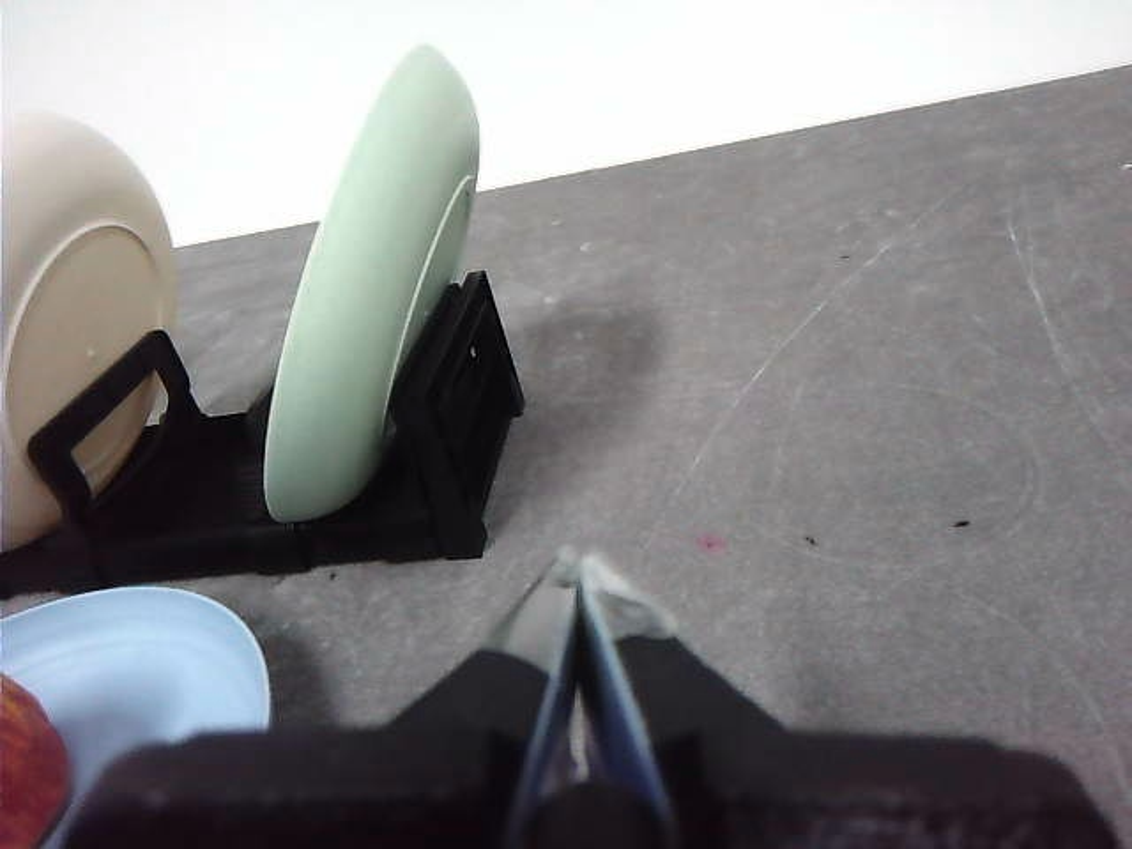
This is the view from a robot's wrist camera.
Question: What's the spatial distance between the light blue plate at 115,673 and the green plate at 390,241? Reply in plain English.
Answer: approx 20.2 centimeters

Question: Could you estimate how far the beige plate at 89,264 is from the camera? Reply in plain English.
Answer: Roughly 33.9 centimeters.

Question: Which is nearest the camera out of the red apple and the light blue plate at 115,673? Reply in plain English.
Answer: The red apple.

